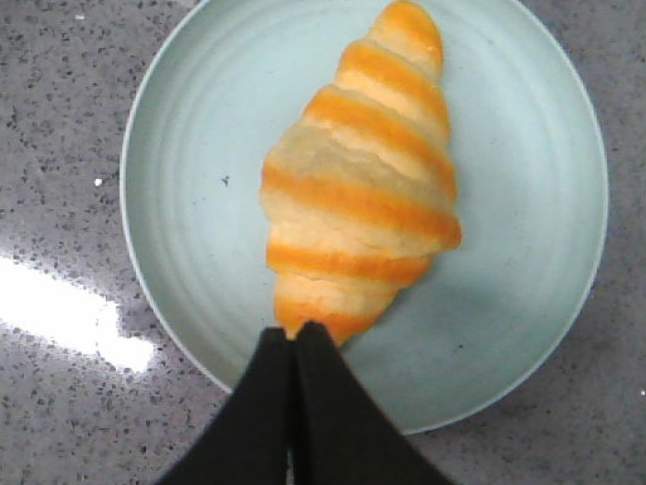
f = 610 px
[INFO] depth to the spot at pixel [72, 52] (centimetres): 25.5
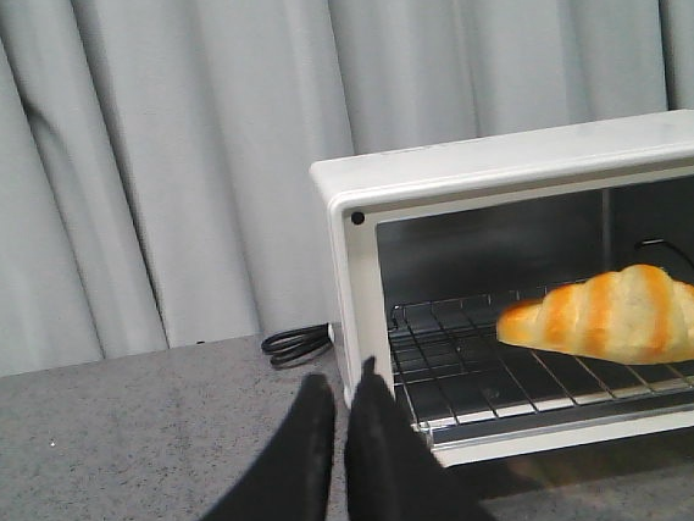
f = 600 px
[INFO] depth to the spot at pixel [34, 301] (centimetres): 65.4
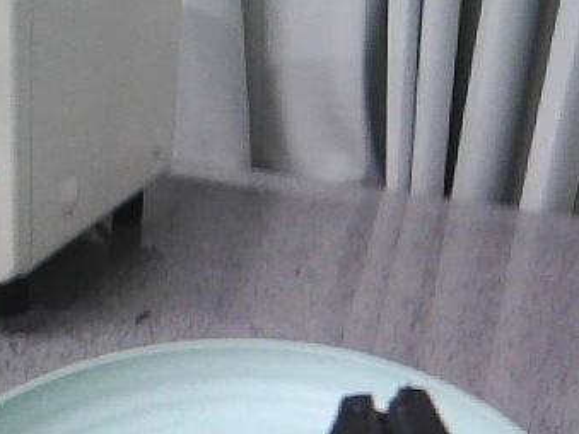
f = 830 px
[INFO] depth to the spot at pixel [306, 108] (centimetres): 70.6
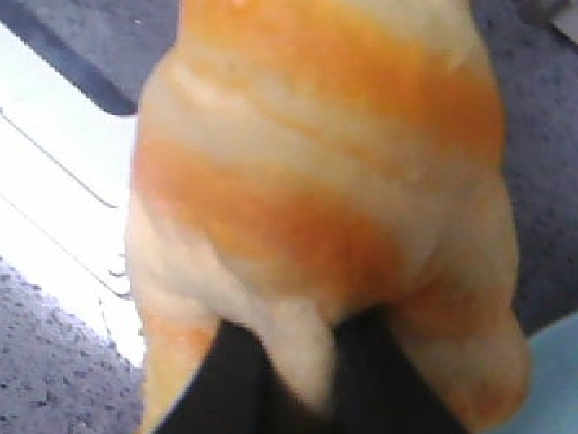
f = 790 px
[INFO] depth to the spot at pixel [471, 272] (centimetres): 11.4
